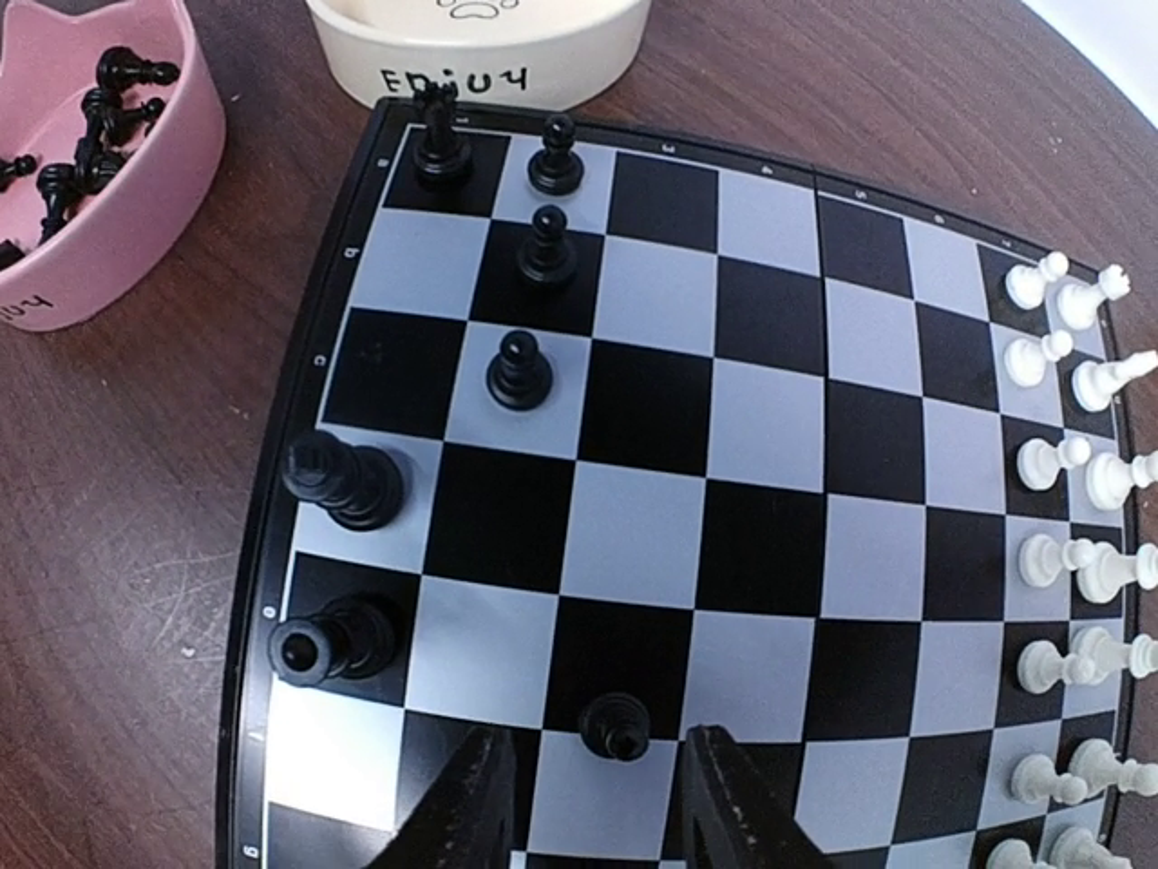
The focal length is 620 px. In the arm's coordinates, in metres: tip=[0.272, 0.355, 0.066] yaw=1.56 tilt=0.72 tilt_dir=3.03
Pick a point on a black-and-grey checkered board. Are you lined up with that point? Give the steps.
Black-and-grey checkered board: pixel (753, 524)
Going straight down, the gripper lands at: (584, 724)
Gap right in the picture ~ 0.042 m
Gap up in the picture ~ 0.044 m
Picture right, in the arm's axes = (cos(yaw), sin(yaw)) = (cos(1.56), sin(1.56)) = (0.011, 1.000)
Picture up, in the arm's axes = (-sin(yaw), cos(yaw)) = (-1.000, 0.011)
Move = gap right * picture right + gap up * picture up = 0.042 * (0.011, 1.000) + 0.044 * (-1.000, 0.011) = (-0.044, 0.042) m
Target = tip + move = (0.272, 0.355) + (-0.044, 0.042) = (0.228, 0.397) m
Distance to move = sqrt((-0.044)**2 + 0.042**2) = 0.061 m
Lined up (within 0.02 m)? 0.061 >= 0.02, so no
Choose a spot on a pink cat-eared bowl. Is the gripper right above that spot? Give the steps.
Pink cat-eared bowl: pixel (69, 276)
Going straight down, the gripper lands at: (584, 724)
Gap right in the picture ~ -0.154 m
Gap up in the picture ~ 0.111 m
Picture right, in the arm's axes = (cos(yaw), sin(yaw)) = (cos(1.56), sin(1.56)) = (0.011, 1.000)
Picture up, in the arm's axes = (-sin(yaw), cos(yaw)) = (-1.000, 0.011)
Move = gap right * picture right + gap up * picture up = -0.154 * (0.011, 1.000) + 0.111 * (-1.000, 0.011) = (-0.113, -0.153) m
Target = tip + move = (0.272, 0.355) + (-0.113, -0.153) = (0.159, 0.202) m
Distance to move = sqrt((-0.113)**2 + (-0.153)**2) = 0.190 m
Lined up (within 0.02 m)? 0.190 >= 0.02, so no
